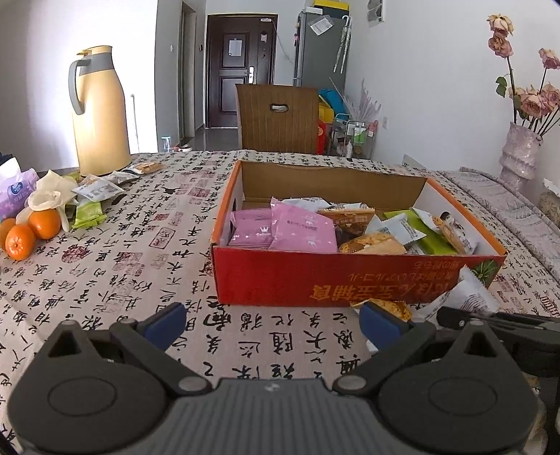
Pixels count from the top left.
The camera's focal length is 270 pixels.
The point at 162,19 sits 197.2 cm from the camera.
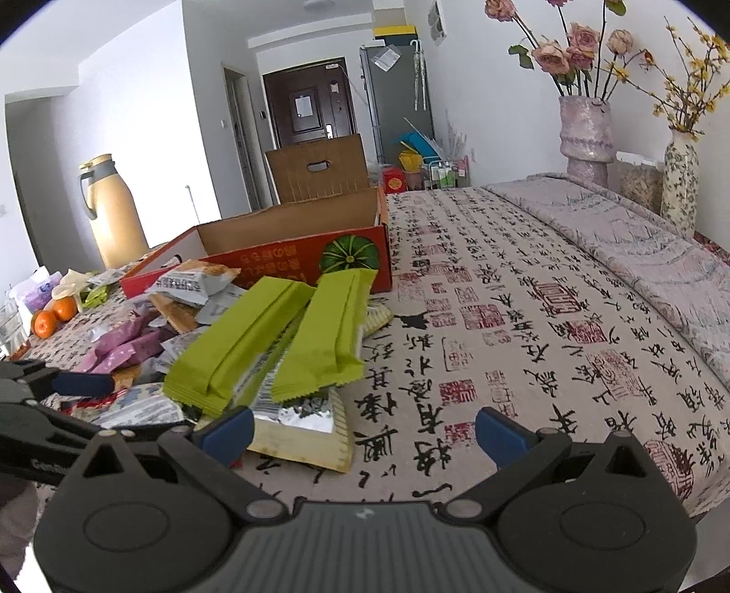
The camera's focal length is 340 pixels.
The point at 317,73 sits 368.8 cm from the camera.
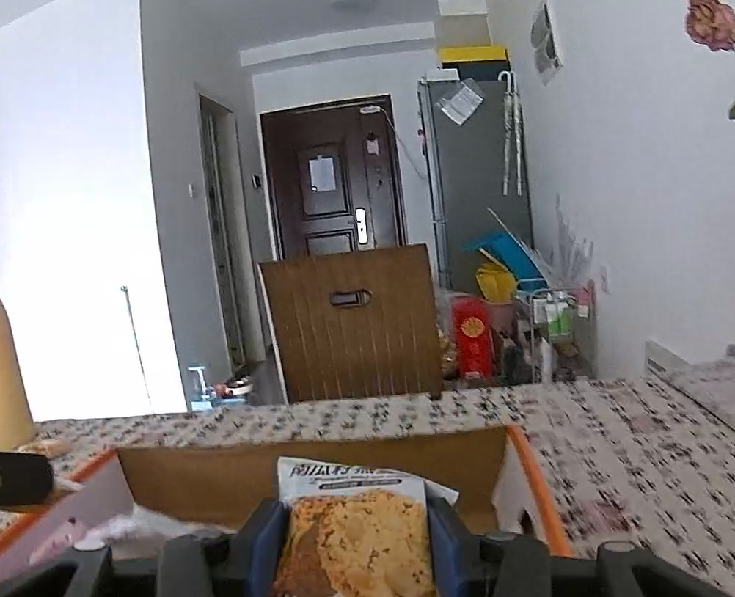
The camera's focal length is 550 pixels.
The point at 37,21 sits 257.7 cm from the camera.
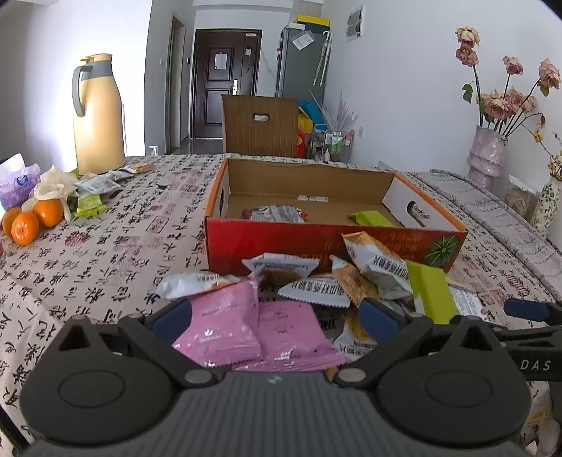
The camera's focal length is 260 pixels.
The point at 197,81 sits 394.0 cm from the camera.
